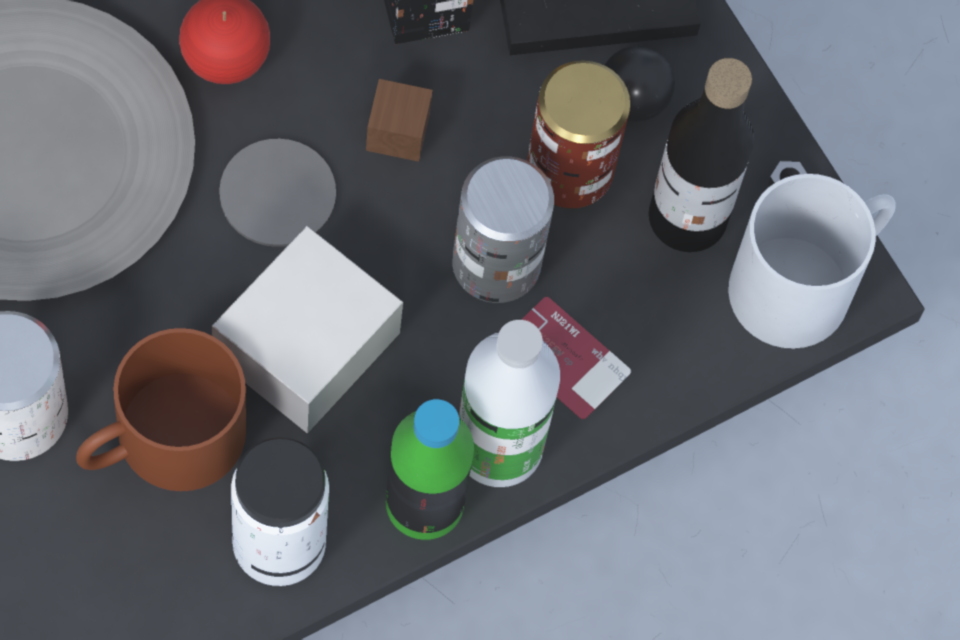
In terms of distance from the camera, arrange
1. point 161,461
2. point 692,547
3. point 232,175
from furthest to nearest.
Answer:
point 692,547, point 232,175, point 161,461

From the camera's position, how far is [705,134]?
2.240 meters

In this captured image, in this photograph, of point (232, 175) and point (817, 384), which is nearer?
point (232, 175)

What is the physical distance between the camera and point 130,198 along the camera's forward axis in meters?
2.372

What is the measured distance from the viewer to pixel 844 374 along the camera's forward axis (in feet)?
9.979

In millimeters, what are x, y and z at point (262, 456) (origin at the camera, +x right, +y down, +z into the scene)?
(-147, 92, 2163)

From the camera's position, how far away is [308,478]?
2.160m

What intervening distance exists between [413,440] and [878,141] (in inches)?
42.97

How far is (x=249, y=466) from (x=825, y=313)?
445 millimetres

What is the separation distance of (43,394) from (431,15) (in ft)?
1.433

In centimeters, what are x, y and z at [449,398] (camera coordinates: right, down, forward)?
(-2.2, 5.7, 233.8)

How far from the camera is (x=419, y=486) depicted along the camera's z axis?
7.197 ft

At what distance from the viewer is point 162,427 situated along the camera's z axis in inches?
90.99

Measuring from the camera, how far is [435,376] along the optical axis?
92.27 inches

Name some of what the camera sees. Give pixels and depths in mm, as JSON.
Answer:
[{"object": "card", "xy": [577, 359], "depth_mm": 2355}, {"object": "bottle", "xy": [429, 471], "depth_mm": 2178}]

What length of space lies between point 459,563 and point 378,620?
93 millimetres

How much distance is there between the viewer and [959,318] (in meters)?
3.071

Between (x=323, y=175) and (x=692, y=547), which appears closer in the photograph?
(x=323, y=175)
